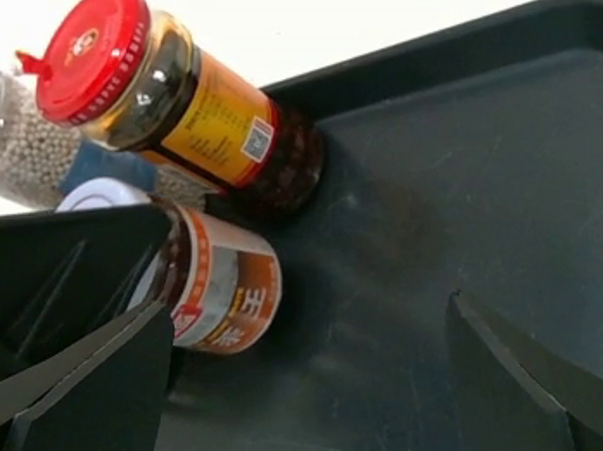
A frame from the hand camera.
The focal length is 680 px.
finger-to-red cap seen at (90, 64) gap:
173 mm.
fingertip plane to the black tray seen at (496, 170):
133 mm.
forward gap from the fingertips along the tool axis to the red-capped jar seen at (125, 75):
136 mm.
